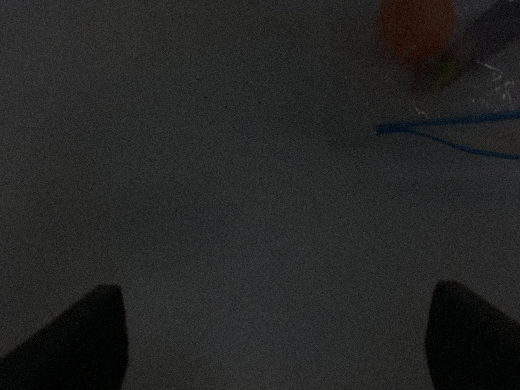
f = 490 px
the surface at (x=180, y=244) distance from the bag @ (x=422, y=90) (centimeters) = 31.6
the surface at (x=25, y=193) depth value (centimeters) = 47.0
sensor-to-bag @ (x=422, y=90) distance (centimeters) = 55.1
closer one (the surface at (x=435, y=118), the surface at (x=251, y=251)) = surface at (x=251, y=251)
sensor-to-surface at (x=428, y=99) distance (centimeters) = 54.4
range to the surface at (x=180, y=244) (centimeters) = 45.5
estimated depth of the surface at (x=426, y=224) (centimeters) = 47.7
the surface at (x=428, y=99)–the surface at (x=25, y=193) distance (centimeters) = 42.5
